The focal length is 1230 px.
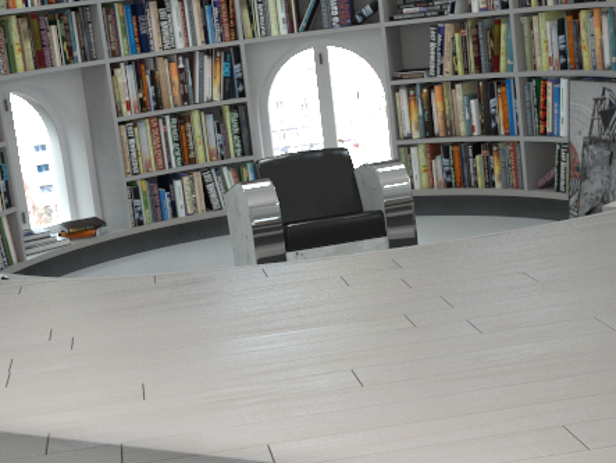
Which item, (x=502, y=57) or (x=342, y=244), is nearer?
(x=342, y=244)

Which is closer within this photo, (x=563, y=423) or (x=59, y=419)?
(x=563, y=423)

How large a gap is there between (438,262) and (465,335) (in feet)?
2.64

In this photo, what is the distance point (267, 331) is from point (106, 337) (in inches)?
18.0

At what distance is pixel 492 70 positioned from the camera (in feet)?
25.6

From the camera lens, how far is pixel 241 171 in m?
8.44

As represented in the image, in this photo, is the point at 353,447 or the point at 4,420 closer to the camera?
the point at 353,447

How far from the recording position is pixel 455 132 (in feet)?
26.3

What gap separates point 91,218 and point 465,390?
5.69 m

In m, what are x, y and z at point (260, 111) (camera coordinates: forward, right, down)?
(8.73, -0.34, -0.85)

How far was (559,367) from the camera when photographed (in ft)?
8.74

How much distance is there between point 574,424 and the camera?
2.33m

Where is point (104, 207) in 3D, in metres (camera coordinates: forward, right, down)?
(8.18, -1.36, -0.16)

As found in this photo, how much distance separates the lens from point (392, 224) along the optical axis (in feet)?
20.0

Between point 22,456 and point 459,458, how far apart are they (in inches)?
34.5

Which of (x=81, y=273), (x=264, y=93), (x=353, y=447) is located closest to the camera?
(x=353, y=447)

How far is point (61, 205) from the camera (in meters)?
18.1

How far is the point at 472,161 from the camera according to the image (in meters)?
8.02

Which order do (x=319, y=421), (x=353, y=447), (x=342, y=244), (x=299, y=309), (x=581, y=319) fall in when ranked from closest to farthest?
(x=353, y=447) → (x=319, y=421) → (x=581, y=319) → (x=299, y=309) → (x=342, y=244)

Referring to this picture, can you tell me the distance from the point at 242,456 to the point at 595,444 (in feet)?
2.11

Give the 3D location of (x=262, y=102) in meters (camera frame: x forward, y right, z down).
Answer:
(8.71, -0.33, -0.91)

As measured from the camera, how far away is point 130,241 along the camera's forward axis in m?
7.99

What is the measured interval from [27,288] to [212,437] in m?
1.76
